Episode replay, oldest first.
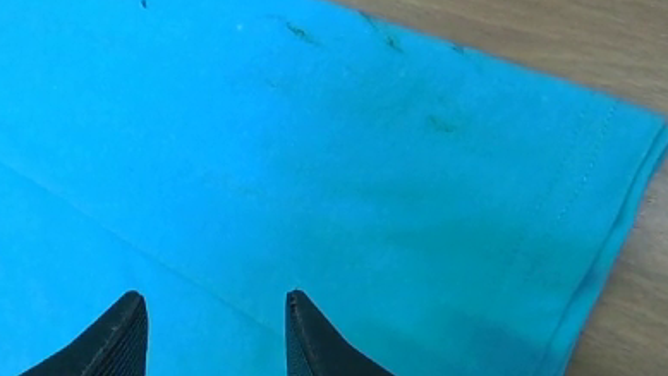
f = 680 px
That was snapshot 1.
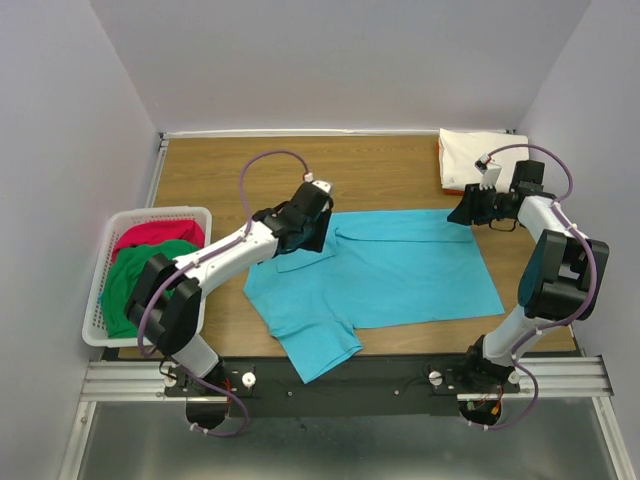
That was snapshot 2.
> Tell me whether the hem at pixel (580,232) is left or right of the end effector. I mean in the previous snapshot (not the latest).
right
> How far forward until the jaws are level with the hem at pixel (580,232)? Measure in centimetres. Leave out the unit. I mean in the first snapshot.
3.8
